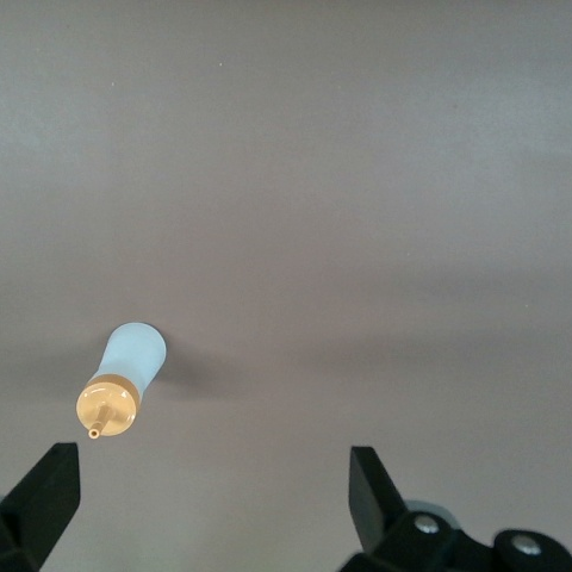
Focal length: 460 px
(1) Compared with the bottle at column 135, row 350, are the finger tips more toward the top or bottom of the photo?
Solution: bottom
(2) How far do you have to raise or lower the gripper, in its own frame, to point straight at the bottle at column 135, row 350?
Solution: down: 4.4 centimetres
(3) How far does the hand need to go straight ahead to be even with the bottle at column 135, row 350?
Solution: 32.3 centimetres
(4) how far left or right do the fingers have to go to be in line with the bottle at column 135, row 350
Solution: left: 10.6 centimetres
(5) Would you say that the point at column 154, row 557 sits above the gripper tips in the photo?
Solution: no
